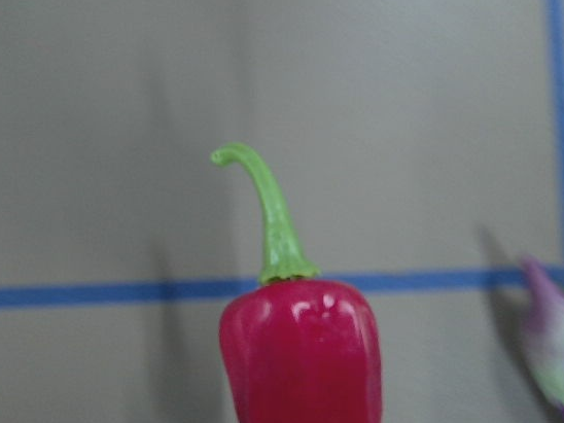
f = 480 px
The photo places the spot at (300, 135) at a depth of 9 inches.
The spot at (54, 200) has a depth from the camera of 9 inches.
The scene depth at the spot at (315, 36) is 9 inches.
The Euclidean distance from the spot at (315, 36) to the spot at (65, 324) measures 7 inches.
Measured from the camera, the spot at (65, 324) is 9 inches away.
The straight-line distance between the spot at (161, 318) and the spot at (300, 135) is 4 inches.
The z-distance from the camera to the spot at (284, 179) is 9 inches.
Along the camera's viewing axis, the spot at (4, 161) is 9 inches out.
